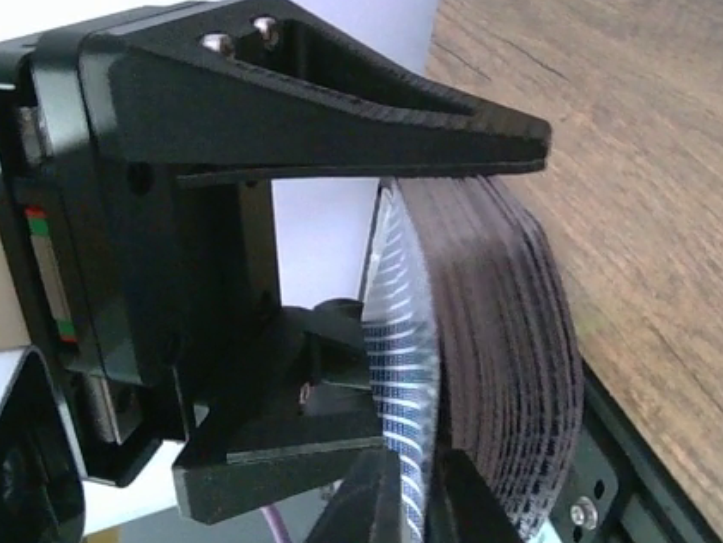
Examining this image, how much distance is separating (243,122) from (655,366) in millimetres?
246

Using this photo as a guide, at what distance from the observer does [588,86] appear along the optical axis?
1.081 ft

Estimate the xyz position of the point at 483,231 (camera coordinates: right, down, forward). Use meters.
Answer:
(0.018, -0.006, 0.098)

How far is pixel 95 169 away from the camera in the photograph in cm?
11.7

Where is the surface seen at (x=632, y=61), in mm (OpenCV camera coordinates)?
(125, -97, 296)

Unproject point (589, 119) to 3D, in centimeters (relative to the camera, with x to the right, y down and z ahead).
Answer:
(11.6, -7.7, 32.9)

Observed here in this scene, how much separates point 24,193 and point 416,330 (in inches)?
3.01

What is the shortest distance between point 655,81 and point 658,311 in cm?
10.2

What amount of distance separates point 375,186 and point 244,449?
53.1 cm

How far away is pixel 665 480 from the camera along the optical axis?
0.963 feet

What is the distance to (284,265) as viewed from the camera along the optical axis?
0.688 meters

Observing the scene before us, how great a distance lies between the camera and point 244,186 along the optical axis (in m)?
0.163

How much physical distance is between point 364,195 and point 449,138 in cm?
55.5

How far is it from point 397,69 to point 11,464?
0.330 feet

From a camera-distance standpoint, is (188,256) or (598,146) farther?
(598,146)

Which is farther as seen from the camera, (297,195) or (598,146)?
(297,195)

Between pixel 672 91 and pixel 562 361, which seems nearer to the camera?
pixel 562 361

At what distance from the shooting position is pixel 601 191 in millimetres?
323

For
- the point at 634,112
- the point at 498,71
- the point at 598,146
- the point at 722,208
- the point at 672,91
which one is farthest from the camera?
the point at 498,71

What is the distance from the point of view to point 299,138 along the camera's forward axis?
11.3 centimetres

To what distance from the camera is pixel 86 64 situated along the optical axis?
10.8 centimetres

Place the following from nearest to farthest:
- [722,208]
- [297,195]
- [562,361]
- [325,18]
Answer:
[562,361]
[722,208]
[325,18]
[297,195]

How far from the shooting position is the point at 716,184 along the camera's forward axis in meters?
0.254
